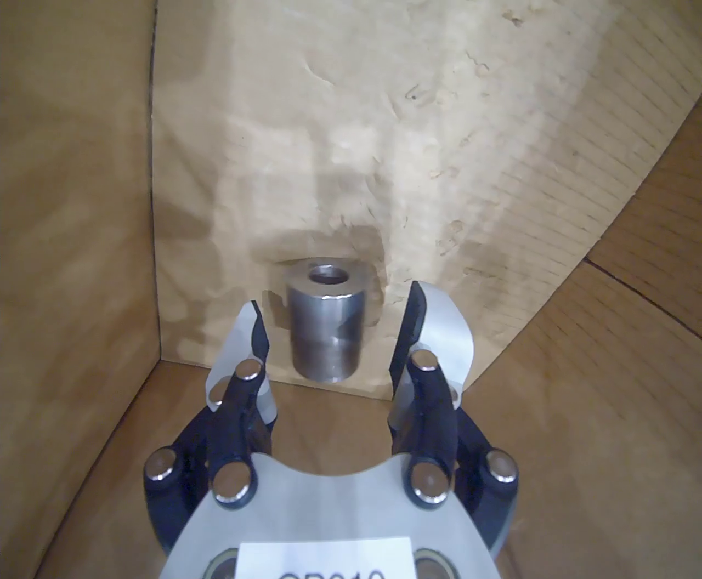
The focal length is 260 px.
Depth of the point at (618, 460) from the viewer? Roughly 123 millimetres.
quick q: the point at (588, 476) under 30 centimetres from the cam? Yes
